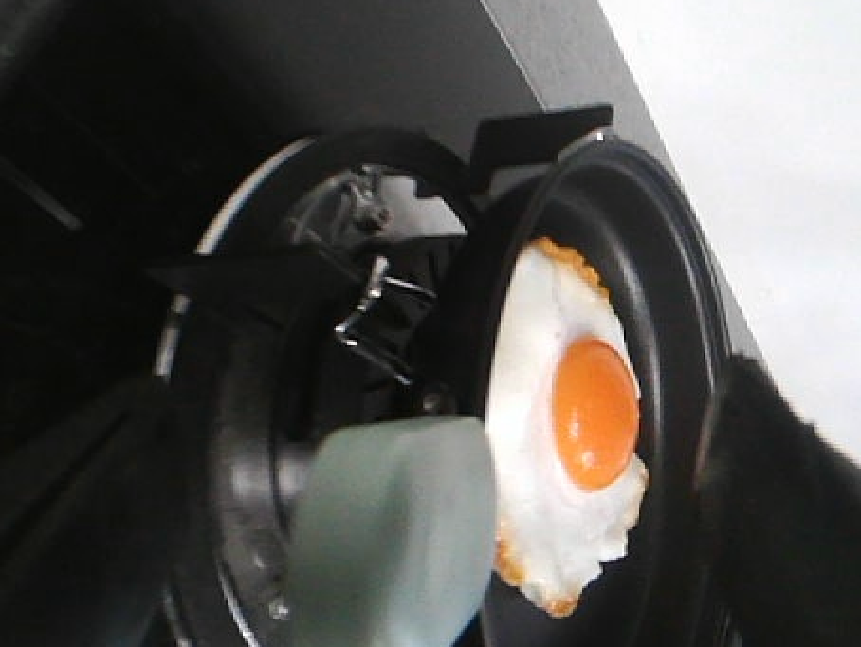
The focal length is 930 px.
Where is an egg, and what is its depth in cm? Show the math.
Pixel: (566, 386)
Edge pixels: (552, 241), (577, 602)
Span in the image = sqrt((577 - 552)**2 + (602 - 241)**2) = 362 px
Real span ~ 9.3 cm
Depth = focal length * real span / span in the image = 930 * 9.3 / 362 = 23.9 cm
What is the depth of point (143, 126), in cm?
22.1
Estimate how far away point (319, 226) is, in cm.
25.3
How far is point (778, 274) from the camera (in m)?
0.631
